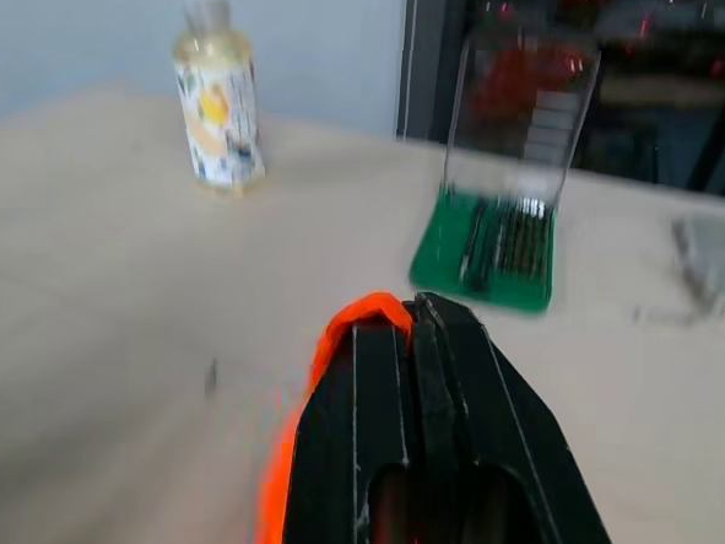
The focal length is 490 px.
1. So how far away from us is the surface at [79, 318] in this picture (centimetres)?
roughly 34.2 cm
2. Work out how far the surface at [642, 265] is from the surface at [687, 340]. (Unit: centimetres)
roughly 8.6 cm
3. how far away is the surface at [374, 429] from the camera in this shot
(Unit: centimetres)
roughly 6.1 cm
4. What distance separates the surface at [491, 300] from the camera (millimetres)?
roughly 361 mm
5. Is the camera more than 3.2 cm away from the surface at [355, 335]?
yes
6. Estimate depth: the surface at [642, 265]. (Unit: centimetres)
roughly 41.3 cm
